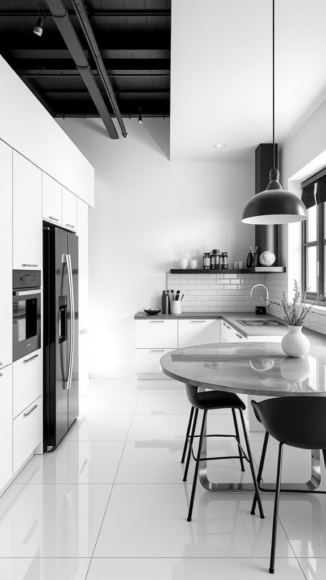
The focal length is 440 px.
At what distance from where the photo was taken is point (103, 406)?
15.1ft

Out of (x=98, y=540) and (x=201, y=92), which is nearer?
(x=98, y=540)

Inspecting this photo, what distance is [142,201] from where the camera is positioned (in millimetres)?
5918

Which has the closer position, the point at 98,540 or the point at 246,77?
the point at 98,540

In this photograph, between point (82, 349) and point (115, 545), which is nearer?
point (115, 545)

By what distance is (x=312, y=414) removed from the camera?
202 cm

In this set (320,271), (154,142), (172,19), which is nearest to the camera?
(172,19)

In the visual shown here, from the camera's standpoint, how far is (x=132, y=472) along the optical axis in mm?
3025

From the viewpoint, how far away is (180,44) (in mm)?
3006

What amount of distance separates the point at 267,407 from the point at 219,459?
904mm

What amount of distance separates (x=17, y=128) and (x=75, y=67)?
1.89 metres

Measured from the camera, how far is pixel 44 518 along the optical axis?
96.5 inches

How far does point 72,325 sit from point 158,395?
5.25ft

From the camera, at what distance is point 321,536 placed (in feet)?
7.41

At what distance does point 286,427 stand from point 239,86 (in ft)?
9.15

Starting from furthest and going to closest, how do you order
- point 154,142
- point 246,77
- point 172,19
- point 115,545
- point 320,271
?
point 154,142 → point 320,271 → point 246,77 → point 172,19 → point 115,545

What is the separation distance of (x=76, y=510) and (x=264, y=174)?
416 centimetres

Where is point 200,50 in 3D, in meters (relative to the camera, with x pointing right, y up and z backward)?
(0.26, 1.69, -3.07)

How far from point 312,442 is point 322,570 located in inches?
22.3

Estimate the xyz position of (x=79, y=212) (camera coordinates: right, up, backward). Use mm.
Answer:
(-890, 824, -4645)

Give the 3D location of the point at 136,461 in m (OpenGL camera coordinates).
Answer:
(-0.20, -1.26, -3.21)

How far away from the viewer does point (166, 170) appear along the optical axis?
5910 millimetres

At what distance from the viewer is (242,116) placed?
4266mm
